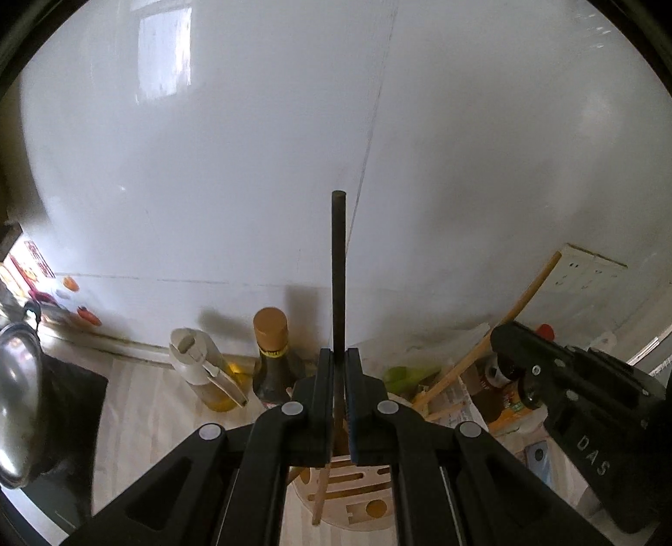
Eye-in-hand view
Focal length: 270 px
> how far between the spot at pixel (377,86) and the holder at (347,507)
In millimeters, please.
About 299 millimeters, straight-line.
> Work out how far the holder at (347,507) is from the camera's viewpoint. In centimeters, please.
Roughly 15 centimeters.
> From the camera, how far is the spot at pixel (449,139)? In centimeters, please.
15 centimeters from the camera.
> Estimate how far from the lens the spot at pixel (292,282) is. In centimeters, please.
It's 25 centimeters away.
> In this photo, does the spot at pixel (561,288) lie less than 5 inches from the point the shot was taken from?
No.
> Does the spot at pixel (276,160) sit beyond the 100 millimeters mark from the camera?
Yes.
